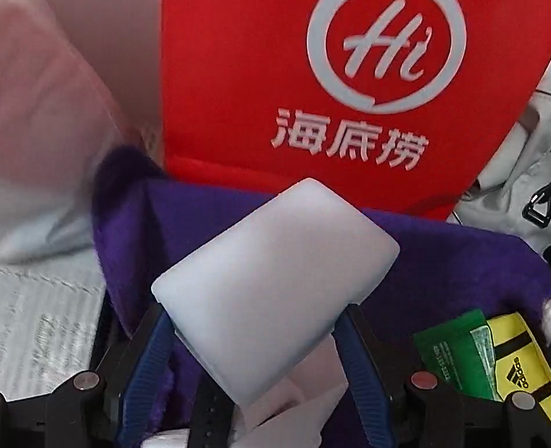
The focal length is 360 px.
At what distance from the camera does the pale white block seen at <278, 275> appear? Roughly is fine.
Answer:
12 cm
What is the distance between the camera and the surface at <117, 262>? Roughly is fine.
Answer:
18 cm
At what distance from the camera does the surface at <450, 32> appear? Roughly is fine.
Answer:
15 cm
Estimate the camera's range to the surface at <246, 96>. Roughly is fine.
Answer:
18 cm
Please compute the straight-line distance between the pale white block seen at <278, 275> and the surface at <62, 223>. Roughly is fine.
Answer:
15 cm
